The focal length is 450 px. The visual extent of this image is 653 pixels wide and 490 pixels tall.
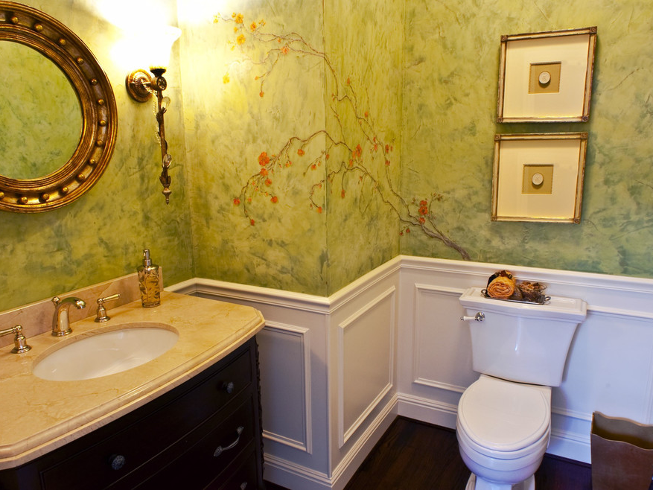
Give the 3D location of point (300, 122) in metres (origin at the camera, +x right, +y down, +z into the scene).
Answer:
(-0.09, -0.45, 1.66)

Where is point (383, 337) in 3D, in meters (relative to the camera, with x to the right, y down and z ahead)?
(0.29, 0.46, 2.26)

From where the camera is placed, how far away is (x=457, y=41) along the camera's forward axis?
205 centimetres

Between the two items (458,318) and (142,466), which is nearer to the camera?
(142,466)

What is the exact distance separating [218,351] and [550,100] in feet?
5.48

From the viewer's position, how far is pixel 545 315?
6.13ft

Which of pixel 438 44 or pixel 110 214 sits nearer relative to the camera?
pixel 110 214

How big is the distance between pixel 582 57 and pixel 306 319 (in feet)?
5.06

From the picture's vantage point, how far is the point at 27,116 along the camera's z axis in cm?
137

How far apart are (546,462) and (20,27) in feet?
8.61

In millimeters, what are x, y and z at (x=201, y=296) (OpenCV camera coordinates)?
(-558, 231, 2045)

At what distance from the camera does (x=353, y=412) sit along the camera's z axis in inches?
80.1

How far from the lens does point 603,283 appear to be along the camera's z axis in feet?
6.35

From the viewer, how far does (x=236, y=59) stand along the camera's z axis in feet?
5.66

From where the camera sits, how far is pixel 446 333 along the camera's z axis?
231 centimetres

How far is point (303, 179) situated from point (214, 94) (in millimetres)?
516

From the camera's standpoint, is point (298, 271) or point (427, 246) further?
point (427, 246)

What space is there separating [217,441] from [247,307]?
44 cm

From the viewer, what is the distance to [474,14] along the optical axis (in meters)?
2.00

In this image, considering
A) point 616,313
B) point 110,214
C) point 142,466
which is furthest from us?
point 616,313

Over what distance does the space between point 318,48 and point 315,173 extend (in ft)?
1.42

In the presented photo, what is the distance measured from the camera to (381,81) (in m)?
2.02

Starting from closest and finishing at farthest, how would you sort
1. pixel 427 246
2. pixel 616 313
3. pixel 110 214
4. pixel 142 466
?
pixel 142 466, pixel 110 214, pixel 616 313, pixel 427 246
